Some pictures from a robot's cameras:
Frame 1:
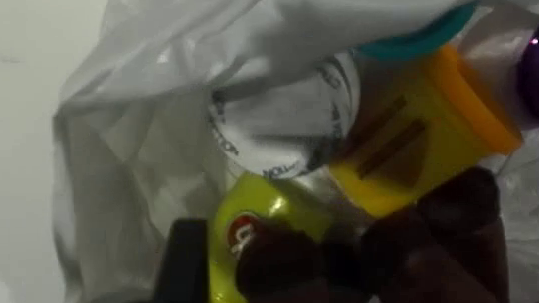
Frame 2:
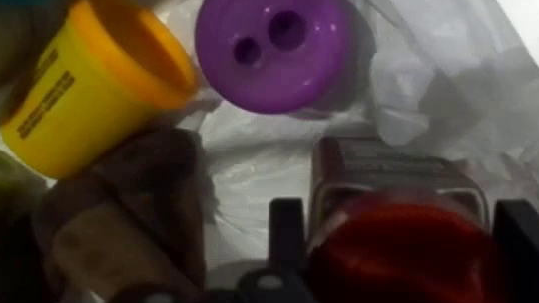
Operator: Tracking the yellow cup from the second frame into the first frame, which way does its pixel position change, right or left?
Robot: right
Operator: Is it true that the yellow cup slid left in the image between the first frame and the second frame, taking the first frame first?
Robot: yes
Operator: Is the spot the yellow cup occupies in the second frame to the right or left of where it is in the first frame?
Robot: left
